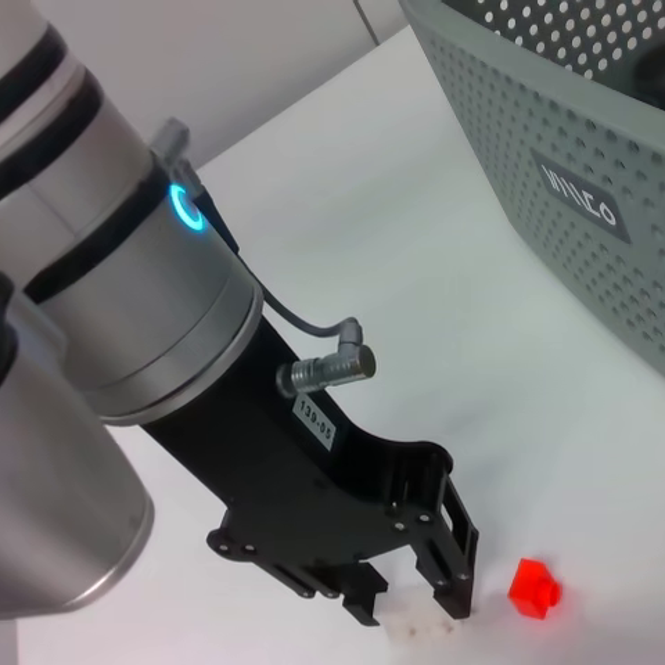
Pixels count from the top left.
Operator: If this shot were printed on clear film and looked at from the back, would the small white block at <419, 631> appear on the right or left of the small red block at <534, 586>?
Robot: right
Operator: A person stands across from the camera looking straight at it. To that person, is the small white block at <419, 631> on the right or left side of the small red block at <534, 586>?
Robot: right
